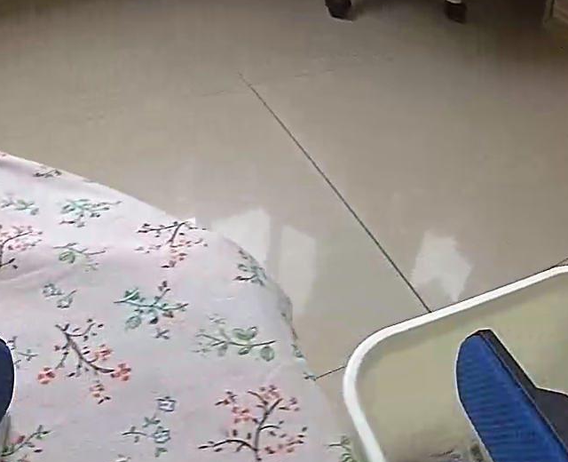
<question>Point column 301, row 238 — depth, in cm? Round it.</question>
<answer>approx. 74 cm</answer>
<question>Guess how far the white bin at column 416, row 324 is from the lens. Measure in cm. Round it.</question>
<answer>approx. 32 cm</answer>
<question>Is it the case that point column 56, row 361 lies farther from the camera than point column 351, row 65?</question>
<answer>no</answer>
<question>Let me know the depth of point column 129, row 14. Measure in cm. Round it.</question>
<answer>approx. 123 cm</answer>
<question>Is the distance from the camera to point column 40, row 208 smaller than the distance from the camera to point column 376, row 382?</question>
<answer>no</answer>
